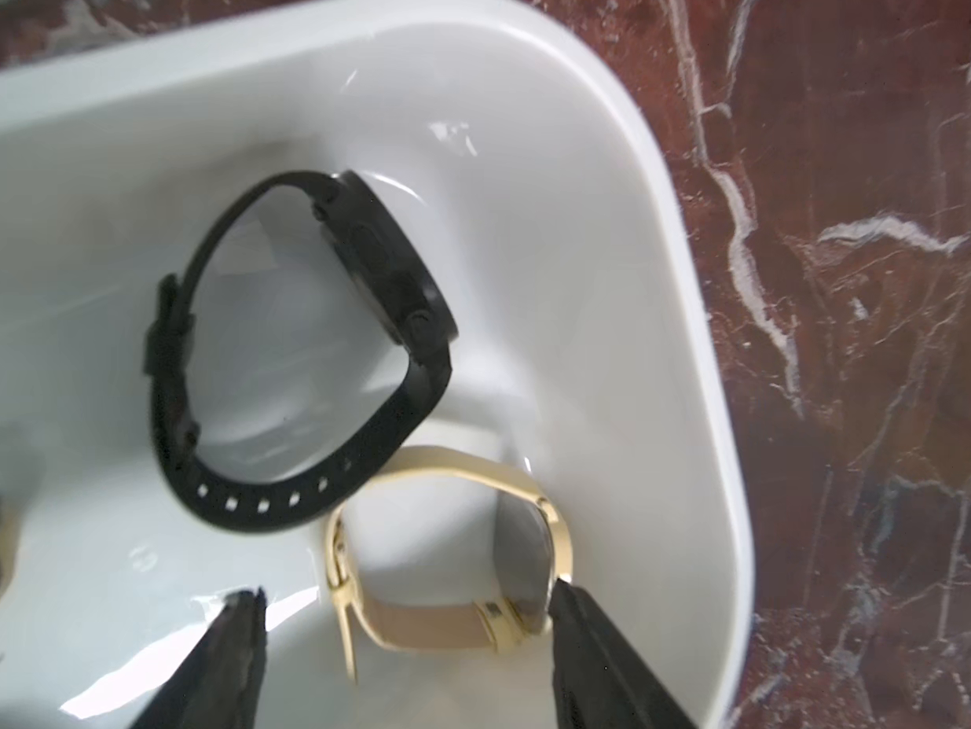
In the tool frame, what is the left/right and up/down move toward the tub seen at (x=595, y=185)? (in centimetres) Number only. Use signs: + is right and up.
(3.9, 6.0)
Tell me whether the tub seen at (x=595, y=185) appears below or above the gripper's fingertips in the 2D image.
above
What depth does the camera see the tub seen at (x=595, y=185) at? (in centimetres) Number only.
10.9
